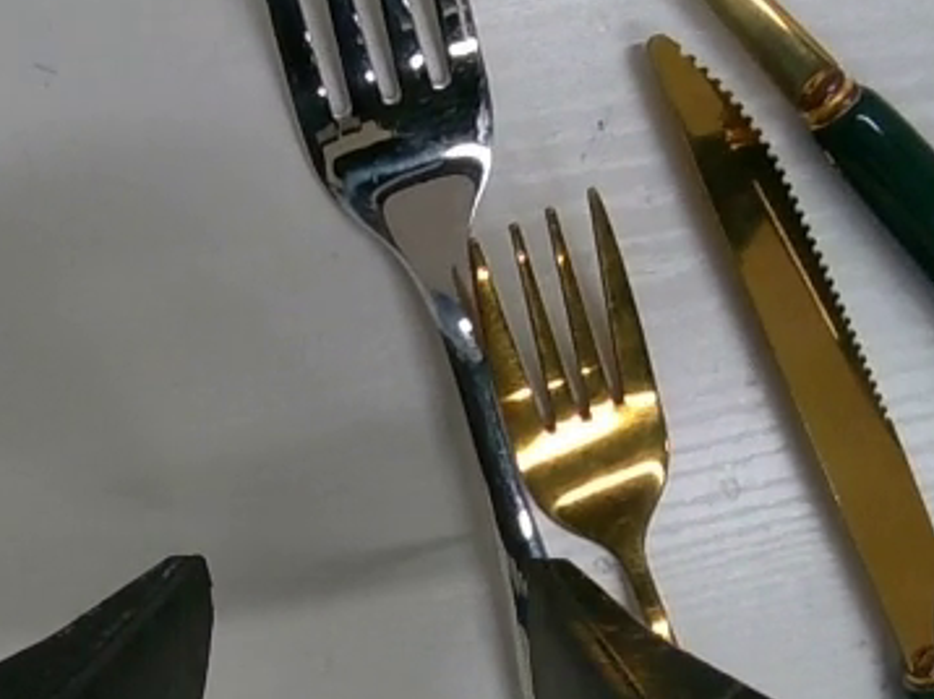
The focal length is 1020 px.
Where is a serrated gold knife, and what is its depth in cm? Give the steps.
Pixel: (867, 473)
Opposite edges: (798, 411), (873, 381)
Apparent span = √((873 − 798)² + (411 − 381)²) = 81 px
Physical span ≈ 1.3 cm
Distance = focal length × physical span ÷ apparent span = 1020 × 1.3 ÷ 81 = 16.4 cm
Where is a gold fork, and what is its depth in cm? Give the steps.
Pixel: (593, 452)
Opposite edges: (514, 448), (659, 406)
Apparent span = √((659 − 514)² + (448 − 406)²) = 151 px
Physical span ≈ 2.3 cm
Distance = focal length × physical span ÷ apparent span = 1020 × 2.3 ÷ 151 = 15.5 cm
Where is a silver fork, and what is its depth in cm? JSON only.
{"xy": [403, 155], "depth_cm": 14.1}
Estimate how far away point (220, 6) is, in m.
0.134
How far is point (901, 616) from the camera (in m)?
0.174
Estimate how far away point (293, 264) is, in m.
0.147
